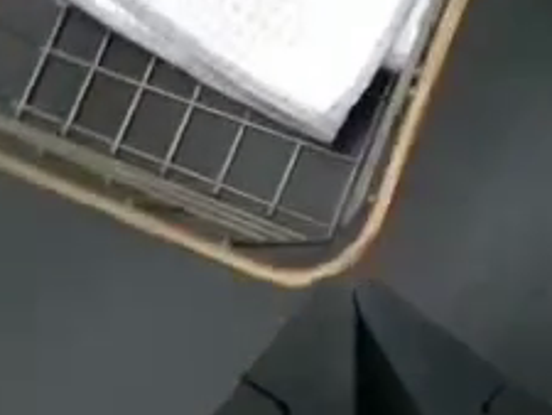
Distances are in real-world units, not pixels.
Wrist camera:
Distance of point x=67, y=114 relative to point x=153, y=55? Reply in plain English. distance from point x=153, y=55 to point x=67, y=114 is roughly 0.048 metres
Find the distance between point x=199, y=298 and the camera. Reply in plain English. The distance from the camera to point x=199, y=298 is 0.328 metres.
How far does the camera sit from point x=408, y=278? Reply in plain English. From the viewpoint of this photo, point x=408, y=278 is 0.309 metres away.
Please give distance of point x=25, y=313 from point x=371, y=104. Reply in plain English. Measured point to point, point x=25, y=313 and point x=371, y=104 are 0.172 metres apart.
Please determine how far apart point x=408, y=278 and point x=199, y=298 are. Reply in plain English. The actual distance between point x=408, y=278 and point x=199, y=298 is close to 0.085 metres.
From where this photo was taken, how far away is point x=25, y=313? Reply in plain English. The distance between the lens and point x=25, y=313 is 0.344 metres.
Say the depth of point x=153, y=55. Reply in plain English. The camera sees point x=153, y=55 at a depth of 0.350 metres.
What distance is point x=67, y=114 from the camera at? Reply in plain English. Point x=67, y=114 sits 0.358 metres from the camera.
